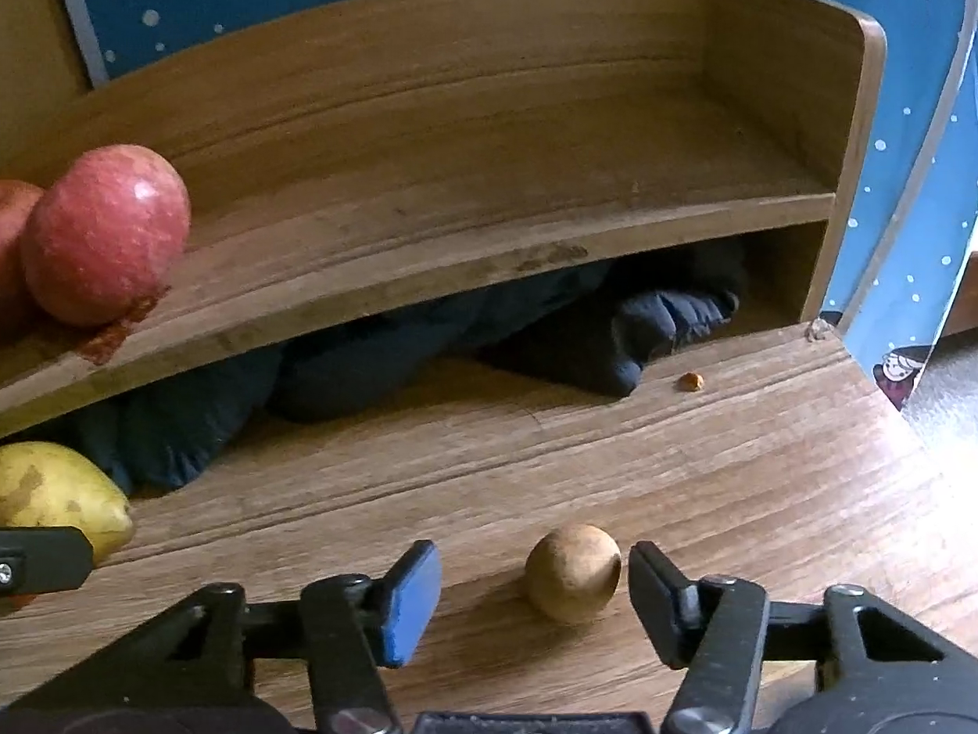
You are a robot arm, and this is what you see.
What's the small round brown fruit at (x=575, y=561)'s width, in mm? Roughly is fine.
=> around 26 millimetres
Checking: how far is the apple at (x=102, y=240) from my camera right now, in mm? Roughly is fine.
=> around 139 millimetres
For the log: distance between the small round brown fruit at (x=575, y=561) and the apple at (x=102, y=240), in mm? Roughly is fine.
=> around 170 millimetres
